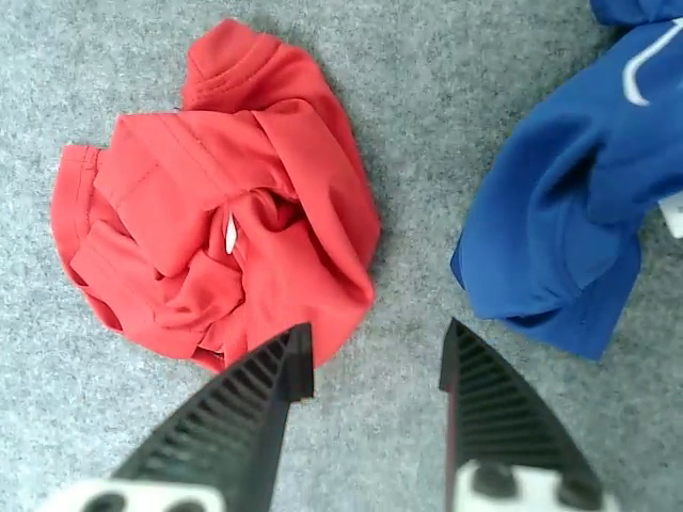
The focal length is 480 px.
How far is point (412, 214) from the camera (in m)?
0.25
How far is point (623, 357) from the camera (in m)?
0.25
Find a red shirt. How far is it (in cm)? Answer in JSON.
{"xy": [221, 228], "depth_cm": 21.0}
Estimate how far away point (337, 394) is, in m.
0.26
